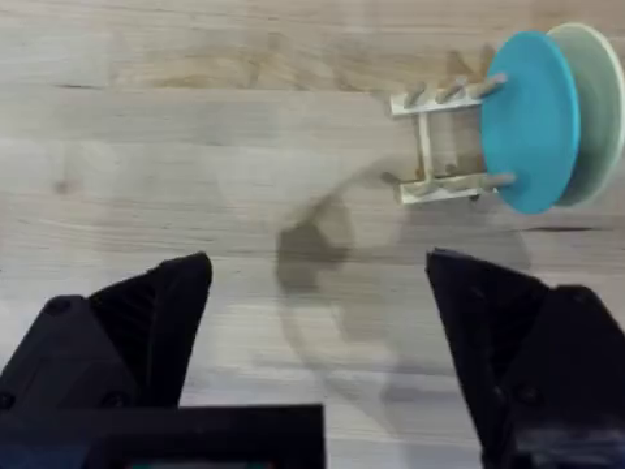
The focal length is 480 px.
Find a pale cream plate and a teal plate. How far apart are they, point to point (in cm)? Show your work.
Pale cream plate: pixel (598, 106), depth: about 26.6 cm
Teal plate: pixel (529, 120), depth: about 30.0 cm
Offset across the image: about 2.4 cm
Depth offset = 30.0 - 26.6 = 3.4 cm
Straight-line distance = sqrt(offset across the image^2 + depth offset^2) = sqrt(2.4^2 + 3.4^2) = 4.2 cm
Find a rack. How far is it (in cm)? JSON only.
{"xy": [447, 143], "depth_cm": 37.3}
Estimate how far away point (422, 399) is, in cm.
38.5
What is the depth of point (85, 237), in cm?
40.0
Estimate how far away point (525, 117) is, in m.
0.303
